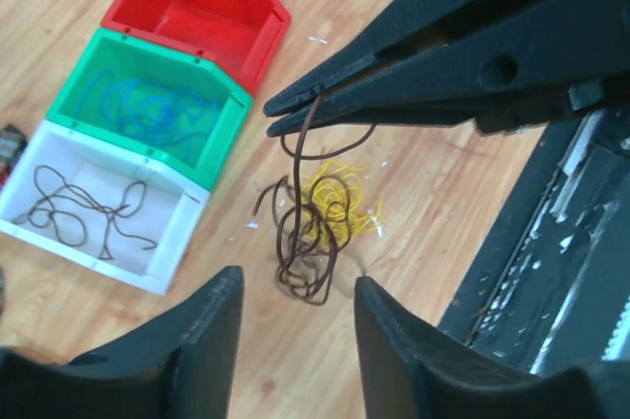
Q: For a grab at the centre of this view, which way would the grab be too far relative to the white bin located at (179, 235), left or right?
A: Right
Q: If the green bin located at (220, 142) were pushed sideways toward the image's middle, would it go right or left?
A: Right
